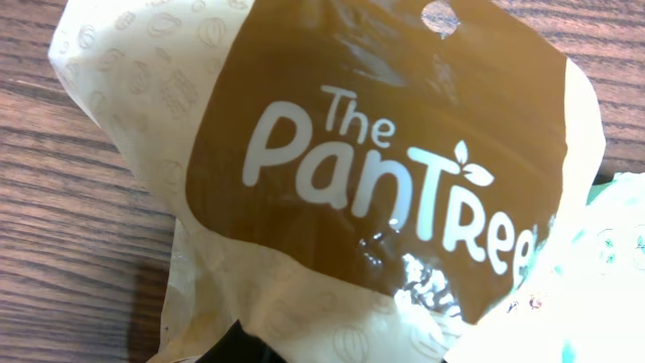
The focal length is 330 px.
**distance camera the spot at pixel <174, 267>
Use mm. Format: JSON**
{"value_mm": 108}

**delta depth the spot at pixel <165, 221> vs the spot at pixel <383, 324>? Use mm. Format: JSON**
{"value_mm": 38}

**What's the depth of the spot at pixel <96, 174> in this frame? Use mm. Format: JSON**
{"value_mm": 102}

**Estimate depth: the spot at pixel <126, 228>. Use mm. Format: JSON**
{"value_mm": 105}

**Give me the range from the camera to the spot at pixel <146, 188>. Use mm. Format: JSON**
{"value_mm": 100}

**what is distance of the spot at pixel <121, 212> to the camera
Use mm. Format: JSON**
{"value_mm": 104}

